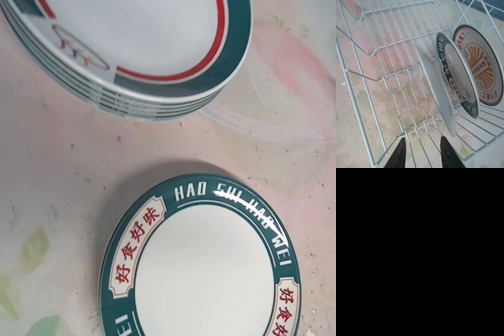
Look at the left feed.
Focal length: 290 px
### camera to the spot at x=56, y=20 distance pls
21.8 cm.

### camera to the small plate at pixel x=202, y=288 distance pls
24.1 cm.

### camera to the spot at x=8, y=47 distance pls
24.6 cm.

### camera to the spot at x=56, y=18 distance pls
21.9 cm.

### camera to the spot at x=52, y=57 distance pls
20.4 cm.

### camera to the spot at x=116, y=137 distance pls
25.4 cm.

